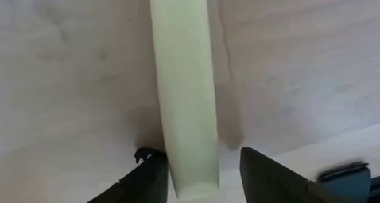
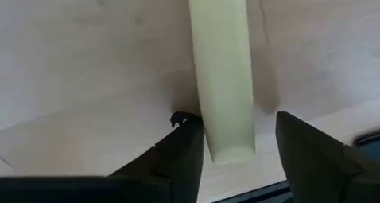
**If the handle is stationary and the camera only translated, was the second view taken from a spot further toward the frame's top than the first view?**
no

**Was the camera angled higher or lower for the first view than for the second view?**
higher

